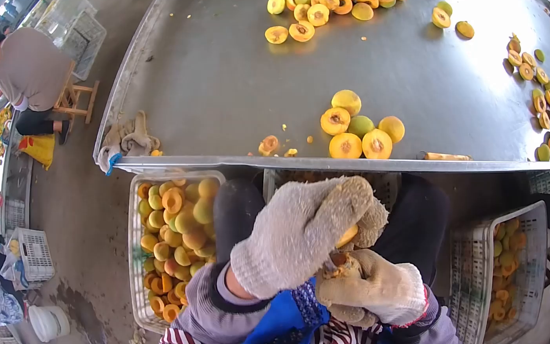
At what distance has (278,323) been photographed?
342 millimetres

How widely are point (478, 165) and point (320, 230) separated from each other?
1.536ft

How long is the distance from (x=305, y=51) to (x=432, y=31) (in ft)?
1.334

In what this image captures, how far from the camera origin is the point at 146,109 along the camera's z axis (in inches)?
24.25

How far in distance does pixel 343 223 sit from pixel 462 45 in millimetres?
737

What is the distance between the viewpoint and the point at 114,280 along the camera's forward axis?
952mm

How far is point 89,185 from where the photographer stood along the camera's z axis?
42.86 inches

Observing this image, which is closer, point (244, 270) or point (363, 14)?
point (244, 270)

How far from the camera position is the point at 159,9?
2.373 feet

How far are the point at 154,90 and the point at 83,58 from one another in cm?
162.1

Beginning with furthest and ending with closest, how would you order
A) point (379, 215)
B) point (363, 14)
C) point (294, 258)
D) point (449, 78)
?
point (363, 14)
point (449, 78)
point (379, 215)
point (294, 258)

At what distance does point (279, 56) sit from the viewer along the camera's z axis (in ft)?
1.893

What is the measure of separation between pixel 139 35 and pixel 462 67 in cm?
105.5

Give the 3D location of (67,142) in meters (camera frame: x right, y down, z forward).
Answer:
(-1.472, -0.177, 1.223)

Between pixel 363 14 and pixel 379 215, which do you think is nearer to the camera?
pixel 379 215

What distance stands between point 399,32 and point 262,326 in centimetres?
76.5

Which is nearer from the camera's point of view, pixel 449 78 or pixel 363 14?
pixel 449 78

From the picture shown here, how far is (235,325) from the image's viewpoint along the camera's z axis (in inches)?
8.43

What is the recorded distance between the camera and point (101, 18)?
156.2cm

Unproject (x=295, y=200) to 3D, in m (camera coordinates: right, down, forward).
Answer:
(0.014, 0.020, 0.171)

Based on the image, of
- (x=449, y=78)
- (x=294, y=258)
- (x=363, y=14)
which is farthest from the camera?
(x=363, y=14)

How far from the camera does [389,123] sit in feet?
1.492

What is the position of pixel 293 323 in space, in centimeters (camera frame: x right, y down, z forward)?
(2.9, 24.7, 33.6)
